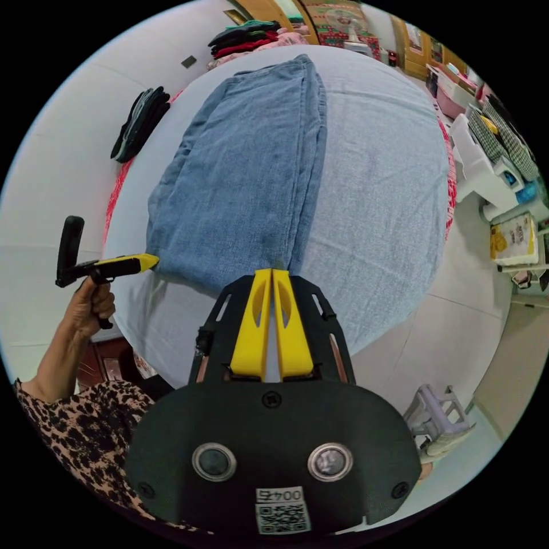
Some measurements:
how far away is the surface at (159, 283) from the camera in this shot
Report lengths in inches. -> 11.3
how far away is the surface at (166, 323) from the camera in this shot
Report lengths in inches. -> 11.2
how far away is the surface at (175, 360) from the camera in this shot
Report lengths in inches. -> 11.1
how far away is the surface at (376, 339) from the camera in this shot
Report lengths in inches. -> 6.5
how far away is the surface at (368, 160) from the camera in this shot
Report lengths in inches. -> 6.1
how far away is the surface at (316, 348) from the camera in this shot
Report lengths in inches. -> 2.6
